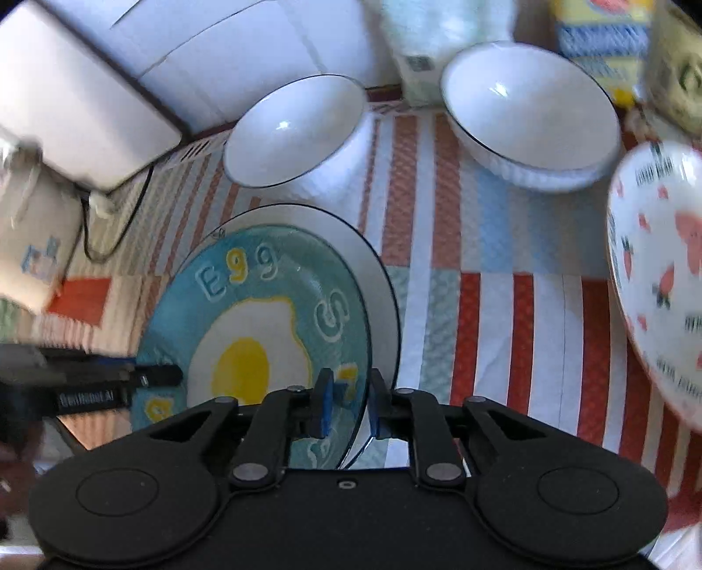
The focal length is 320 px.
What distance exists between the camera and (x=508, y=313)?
184mm

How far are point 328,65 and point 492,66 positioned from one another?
173 millimetres

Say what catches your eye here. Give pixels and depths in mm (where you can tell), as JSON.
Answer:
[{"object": "patterned plate", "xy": [658, 281]}, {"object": "white plate", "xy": [373, 281]}, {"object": "egg plate", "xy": [255, 333], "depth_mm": 202}]

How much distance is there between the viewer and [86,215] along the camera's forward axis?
463mm

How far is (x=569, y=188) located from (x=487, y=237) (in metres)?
0.067

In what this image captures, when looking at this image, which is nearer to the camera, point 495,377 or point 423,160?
point 495,377

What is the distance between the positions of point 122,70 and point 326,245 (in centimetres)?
34.2

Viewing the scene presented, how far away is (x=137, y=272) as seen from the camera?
1.114 ft

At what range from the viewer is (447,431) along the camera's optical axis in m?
0.072

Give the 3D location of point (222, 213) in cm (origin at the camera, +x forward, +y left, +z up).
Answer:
(30.1, 12.4, 9.0)

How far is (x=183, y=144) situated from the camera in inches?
14.39

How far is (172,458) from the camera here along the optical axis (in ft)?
0.184

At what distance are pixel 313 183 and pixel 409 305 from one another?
0.330 ft

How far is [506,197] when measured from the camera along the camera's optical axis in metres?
0.202

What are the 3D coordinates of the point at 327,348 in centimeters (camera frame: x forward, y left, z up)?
(17.3, 1.0, -2.4)

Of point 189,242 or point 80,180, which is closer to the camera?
point 189,242

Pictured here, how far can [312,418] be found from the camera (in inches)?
3.73

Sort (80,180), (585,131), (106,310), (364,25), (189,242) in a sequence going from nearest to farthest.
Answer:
(585,131)
(364,25)
(189,242)
(106,310)
(80,180)
